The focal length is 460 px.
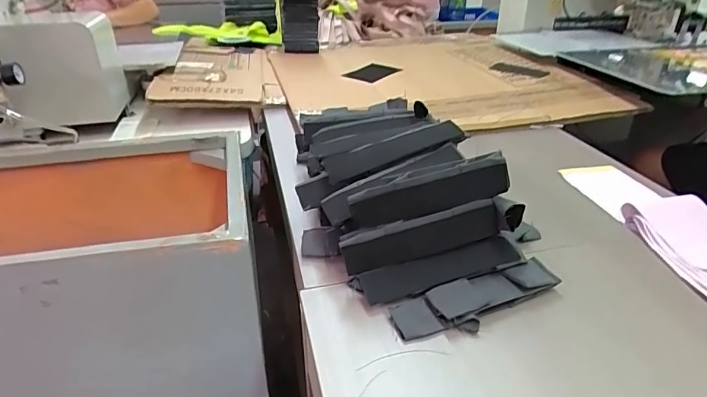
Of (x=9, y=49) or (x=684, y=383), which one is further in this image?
(x=9, y=49)

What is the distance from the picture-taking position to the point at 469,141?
858mm

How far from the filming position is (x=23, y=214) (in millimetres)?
964

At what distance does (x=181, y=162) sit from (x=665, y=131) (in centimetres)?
109.4

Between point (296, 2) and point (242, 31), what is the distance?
0.44m

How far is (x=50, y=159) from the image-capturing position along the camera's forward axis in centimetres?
94.1

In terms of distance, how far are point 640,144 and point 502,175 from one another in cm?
88.0

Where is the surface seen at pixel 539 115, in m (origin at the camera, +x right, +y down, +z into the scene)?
(0.393, -0.175, 0.963)

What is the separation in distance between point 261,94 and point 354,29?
20.34 inches

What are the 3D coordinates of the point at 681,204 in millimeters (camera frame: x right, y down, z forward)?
(457, 9, 635)

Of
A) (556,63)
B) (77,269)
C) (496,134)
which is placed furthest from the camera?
(556,63)

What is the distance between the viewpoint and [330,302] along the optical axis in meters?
0.51

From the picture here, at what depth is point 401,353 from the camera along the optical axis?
0.44 m

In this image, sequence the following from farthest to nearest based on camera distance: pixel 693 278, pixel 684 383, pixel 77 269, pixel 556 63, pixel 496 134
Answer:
1. pixel 556 63
2. pixel 496 134
3. pixel 77 269
4. pixel 693 278
5. pixel 684 383

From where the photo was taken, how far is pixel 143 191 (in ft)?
3.24

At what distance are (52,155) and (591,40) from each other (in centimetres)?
150.0

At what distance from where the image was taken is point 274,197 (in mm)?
1537

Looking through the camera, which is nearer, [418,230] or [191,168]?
[418,230]

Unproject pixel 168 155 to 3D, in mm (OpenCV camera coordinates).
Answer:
(-387, -90, 951)

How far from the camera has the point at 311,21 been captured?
1422mm

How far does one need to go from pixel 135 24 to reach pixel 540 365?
1846mm

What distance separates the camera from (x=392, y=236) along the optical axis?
503mm

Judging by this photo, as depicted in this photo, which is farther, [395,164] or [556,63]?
[556,63]
